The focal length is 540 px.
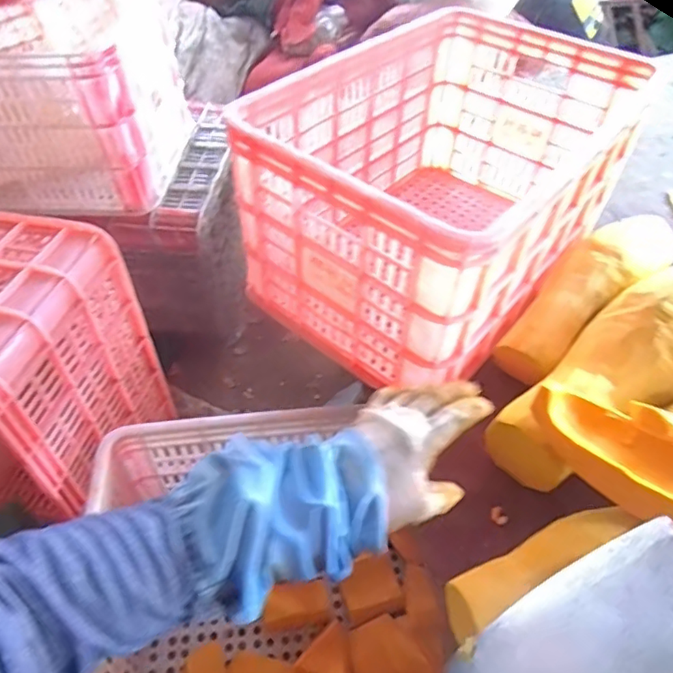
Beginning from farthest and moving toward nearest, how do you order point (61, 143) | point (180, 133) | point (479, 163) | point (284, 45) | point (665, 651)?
1. point (284, 45)
2. point (180, 133)
3. point (479, 163)
4. point (61, 143)
5. point (665, 651)

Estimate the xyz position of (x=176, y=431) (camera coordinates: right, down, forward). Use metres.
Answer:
(-0.225, 0.132, 0.755)

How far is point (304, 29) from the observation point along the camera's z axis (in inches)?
65.89

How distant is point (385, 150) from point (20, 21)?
2.489ft

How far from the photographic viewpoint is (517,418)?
1.895 feet

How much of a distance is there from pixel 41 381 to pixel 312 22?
4.849 feet

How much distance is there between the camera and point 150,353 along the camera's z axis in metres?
0.90

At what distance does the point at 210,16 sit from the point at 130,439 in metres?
1.56

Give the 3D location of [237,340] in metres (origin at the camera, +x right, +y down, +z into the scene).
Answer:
(-0.229, 0.010, 1.245)

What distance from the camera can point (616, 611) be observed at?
352 mm

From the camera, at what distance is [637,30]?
6.577 feet

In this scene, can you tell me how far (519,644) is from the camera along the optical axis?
0.37 meters

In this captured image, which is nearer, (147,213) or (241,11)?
(147,213)

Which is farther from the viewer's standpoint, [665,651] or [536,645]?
[536,645]

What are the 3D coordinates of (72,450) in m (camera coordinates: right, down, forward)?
(-0.351, 0.152, 0.713)

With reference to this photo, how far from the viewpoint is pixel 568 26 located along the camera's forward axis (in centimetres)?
180.4

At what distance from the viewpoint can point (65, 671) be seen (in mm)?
340

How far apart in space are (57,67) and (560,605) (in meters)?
0.90

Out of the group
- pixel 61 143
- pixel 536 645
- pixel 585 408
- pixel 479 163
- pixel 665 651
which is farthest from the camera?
pixel 479 163

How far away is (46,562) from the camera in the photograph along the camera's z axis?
1.069ft

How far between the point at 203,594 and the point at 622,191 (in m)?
1.00

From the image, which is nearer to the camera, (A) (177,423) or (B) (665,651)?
(B) (665,651)

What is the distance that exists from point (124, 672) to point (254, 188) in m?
0.65
